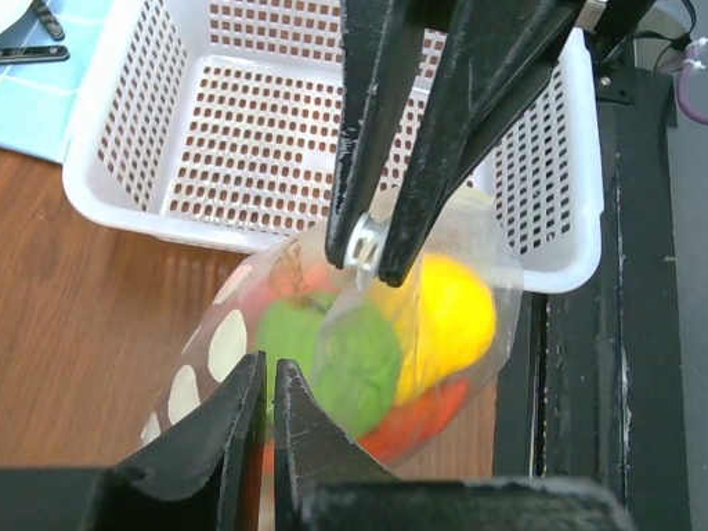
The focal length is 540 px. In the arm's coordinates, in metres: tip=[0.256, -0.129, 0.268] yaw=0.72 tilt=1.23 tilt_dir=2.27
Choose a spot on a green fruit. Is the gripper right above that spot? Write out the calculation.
Green fruit: at (361, 358)
Spot straight below the gripper: (270, 449)
Gap right in the image ≈ 0.037 m
Gap up in the image ≈ 0.019 m
Image right, in the arm's axes = (cos(yaw), sin(yaw)) = (cos(0.72), sin(0.72)) = (0.752, 0.659)
Image up, in the arm's axes = (-sin(yaw), cos(yaw)) = (-0.659, 0.752)
Move = gap right × image right + gap up × image up = 0.037 × (0.752, 0.659) + 0.019 × (-0.659, 0.752) = (0.015, 0.039) m
Target = tip + move = (0.256, -0.129) + (0.015, 0.039) = (0.271, -0.090) m
Length of the move = √(0.015² + 0.039²) = 0.042 m
Lined up (within 0.02 m)? 0.042 ≥ 0.02, so no
